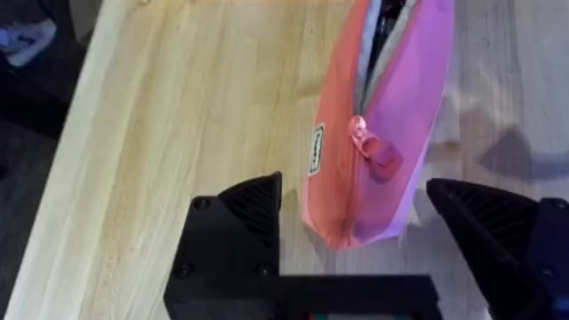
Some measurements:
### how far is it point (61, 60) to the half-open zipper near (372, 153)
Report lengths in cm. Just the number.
198.0

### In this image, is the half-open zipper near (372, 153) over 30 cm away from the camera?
no

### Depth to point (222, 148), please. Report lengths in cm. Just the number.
30.8

